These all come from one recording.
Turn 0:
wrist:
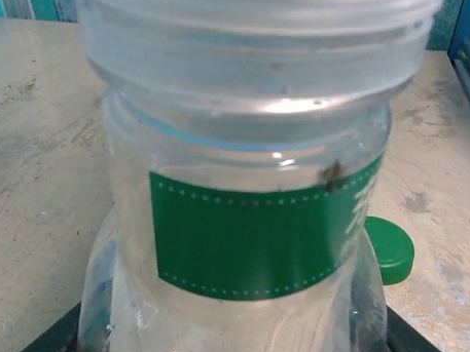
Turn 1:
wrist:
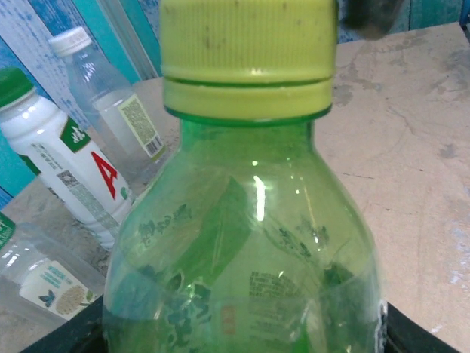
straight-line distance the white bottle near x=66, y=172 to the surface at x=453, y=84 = 0.451 m
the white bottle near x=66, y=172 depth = 0.259 m
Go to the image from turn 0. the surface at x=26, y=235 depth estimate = 0.228 m
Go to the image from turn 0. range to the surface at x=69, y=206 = 0.249 m
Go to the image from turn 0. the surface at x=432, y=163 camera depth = 0.288 m
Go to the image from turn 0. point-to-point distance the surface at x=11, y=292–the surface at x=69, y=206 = 0.066 m
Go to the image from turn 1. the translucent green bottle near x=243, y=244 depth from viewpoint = 0.051 m
